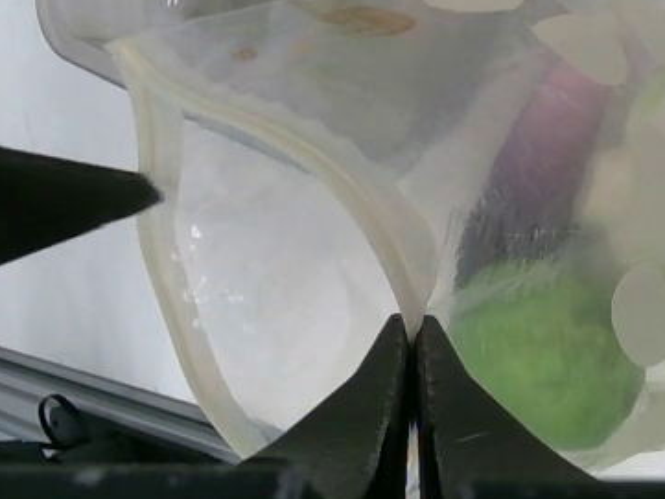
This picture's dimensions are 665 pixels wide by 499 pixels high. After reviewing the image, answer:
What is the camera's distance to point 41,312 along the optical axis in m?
0.70

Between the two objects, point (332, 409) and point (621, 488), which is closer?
point (621, 488)

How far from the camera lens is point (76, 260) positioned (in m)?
0.66

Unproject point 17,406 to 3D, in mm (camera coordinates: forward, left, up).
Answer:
(739, 307, -150)

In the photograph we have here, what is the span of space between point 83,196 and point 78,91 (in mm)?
454

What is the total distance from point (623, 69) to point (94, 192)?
22.2 cm

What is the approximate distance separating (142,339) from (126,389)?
0.181 ft

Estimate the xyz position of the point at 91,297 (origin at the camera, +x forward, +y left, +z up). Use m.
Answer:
(0.657, 0.210, -0.038)

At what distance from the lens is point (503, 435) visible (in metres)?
0.09

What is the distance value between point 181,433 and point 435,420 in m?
0.53

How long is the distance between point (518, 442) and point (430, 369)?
31mm

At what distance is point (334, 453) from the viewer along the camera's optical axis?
0.08 meters

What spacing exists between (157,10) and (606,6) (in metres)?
0.32

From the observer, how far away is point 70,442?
0.64 metres

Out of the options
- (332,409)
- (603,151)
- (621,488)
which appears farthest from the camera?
(603,151)

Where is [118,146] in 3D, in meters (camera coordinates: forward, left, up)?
(0.611, 0.172, 0.086)

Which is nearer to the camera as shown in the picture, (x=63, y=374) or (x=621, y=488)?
(x=621, y=488)

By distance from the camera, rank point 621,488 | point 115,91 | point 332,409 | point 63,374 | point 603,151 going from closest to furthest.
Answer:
1. point 621,488
2. point 332,409
3. point 603,151
4. point 115,91
5. point 63,374

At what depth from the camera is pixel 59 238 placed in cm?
23.2

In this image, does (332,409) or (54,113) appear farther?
(54,113)

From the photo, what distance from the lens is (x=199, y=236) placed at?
22.6cm

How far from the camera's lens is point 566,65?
0.30 metres

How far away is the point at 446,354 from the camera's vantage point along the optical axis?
0.12m
